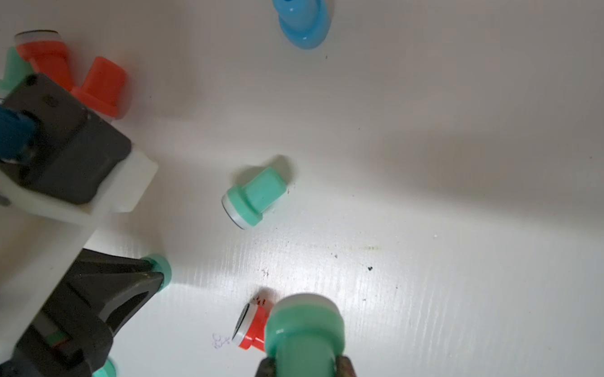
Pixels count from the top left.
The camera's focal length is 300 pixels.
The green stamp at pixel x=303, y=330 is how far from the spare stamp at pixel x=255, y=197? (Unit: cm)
Looks like 9.7 cm.
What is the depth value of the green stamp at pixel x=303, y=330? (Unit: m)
Maybe 0.094 m.
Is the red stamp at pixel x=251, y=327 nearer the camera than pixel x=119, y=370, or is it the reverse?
The red stamp at pixel x=251, y=327 is closest.
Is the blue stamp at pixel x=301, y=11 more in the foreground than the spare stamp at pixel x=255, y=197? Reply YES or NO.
YES
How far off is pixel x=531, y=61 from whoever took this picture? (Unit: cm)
15.9 cm from the camera.
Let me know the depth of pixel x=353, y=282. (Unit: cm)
Close to 19.2 cm.
